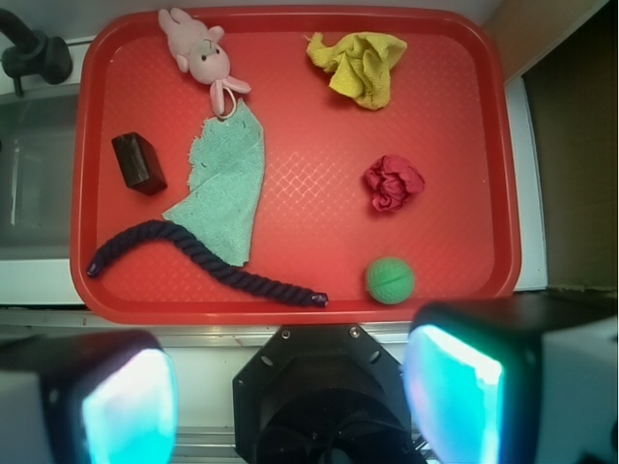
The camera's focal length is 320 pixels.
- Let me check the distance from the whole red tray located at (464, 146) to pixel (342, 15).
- Roughly 17.0 centimeters in a straight line.
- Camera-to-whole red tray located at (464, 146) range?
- It's about 29.5 centimeters away.
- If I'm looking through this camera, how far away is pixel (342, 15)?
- Close to 29.3 centimeters.
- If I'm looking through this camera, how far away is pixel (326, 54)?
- Roughly 27.9 centimeters.
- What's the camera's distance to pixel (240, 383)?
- Somewhere near 26.3 centimeters.
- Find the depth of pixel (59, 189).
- Estimated at 29.5 centimeters.
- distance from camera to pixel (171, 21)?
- Somewhere near 27.2 centimeters.
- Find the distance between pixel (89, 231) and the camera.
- Its depth is about 28.0 centimeters.
